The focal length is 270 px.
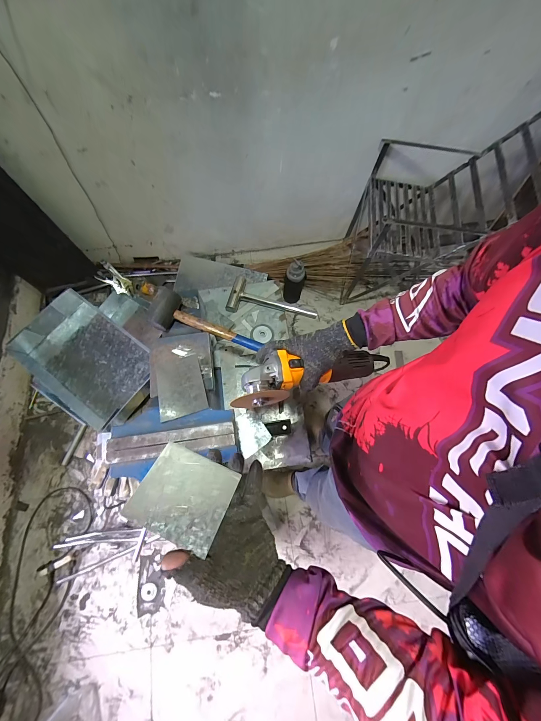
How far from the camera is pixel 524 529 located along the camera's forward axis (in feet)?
0.548

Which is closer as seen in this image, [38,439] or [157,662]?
[157,662]

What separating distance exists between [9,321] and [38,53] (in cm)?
105.9

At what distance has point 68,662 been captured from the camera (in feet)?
3.430

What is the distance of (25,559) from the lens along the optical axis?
1116 millimetres

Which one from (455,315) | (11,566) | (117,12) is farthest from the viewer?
(11,566)

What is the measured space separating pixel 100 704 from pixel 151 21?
7.318 feet

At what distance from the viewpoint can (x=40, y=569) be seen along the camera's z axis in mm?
1092

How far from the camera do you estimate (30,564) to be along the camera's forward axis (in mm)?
1118

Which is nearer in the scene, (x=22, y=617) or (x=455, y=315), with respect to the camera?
(x=455, y=315)

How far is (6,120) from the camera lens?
34.98 inches

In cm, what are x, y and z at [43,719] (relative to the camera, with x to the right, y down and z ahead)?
(-82.2, 129.6, 99.0)

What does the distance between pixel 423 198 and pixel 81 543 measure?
2.078 m

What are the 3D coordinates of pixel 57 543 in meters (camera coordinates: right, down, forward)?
(-0.891, 0.766, 1.148)

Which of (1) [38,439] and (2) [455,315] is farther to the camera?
(1) [38,439]

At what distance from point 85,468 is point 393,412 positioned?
1.435 metres

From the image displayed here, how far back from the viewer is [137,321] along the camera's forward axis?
3.034 feet

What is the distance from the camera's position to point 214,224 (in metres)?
1.489

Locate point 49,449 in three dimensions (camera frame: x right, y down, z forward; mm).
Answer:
(-1026, 415, 1273)

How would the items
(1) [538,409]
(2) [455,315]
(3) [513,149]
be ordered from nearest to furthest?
(1) [538,409]
(2) [455,315]
(3) [513,149]

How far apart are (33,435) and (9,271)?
796 millimetres

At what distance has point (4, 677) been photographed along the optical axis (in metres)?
1.024

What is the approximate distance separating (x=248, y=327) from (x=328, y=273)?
2.372 ft
